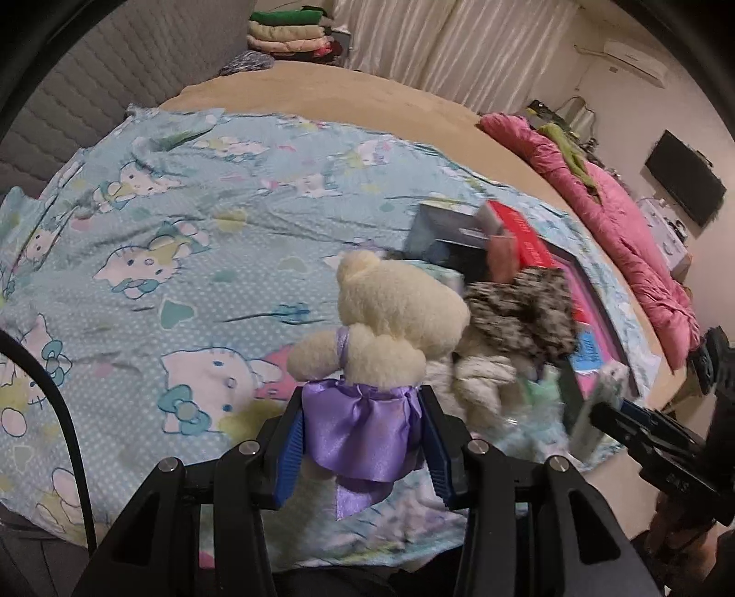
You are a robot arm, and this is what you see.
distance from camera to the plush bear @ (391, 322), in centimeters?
About 10.7 cm
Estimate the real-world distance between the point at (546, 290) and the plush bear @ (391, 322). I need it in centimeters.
About 16.2 cm
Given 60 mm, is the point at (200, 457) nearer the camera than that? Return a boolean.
False
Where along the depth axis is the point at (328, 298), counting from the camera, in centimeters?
About 24.4 cm
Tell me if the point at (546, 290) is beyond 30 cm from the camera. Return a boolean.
False
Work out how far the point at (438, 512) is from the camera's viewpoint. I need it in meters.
About 0.175 m
